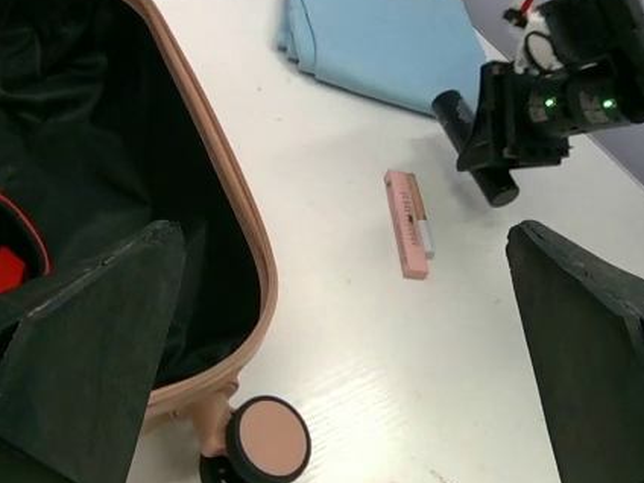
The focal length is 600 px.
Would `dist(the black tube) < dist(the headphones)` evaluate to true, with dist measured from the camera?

No.

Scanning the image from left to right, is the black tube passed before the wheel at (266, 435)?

No.

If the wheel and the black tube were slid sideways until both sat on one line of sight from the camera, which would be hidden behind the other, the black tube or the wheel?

The black tube.

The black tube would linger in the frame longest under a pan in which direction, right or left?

Right.

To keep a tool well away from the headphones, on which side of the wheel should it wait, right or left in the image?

Right.

